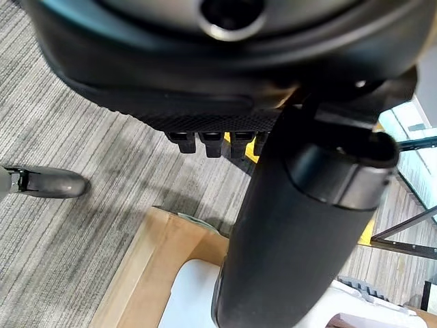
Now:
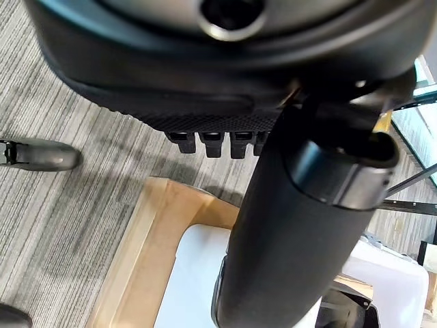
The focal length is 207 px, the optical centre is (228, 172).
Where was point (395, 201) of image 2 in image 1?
[394, 243]
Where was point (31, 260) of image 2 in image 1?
[26, 285]
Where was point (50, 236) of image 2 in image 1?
[49, 263]
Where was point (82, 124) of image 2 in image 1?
[93, 155]
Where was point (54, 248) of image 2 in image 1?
[51, 275]
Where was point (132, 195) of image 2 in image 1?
[133, 224]
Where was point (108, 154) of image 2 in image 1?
[114, 184]
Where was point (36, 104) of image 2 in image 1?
[53, 135]
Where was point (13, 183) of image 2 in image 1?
[21, 208]
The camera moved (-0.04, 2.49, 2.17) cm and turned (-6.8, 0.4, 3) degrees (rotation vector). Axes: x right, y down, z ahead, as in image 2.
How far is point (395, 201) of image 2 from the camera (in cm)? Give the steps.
In image 1: (394, 243)
Lens distortion: small
Without the rotation = (394, 243) rotated by (6.8, -0.4, -3) degrees = (389, 208)
Disparity in y = 208 - 201 = 7 px, too small to triangulate
Depth ≈ 74.7 cm
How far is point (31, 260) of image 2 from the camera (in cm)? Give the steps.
In image 1: (26, 285)
Lens distortion: too large to triangulate
Depth ≈ 43.3 cm
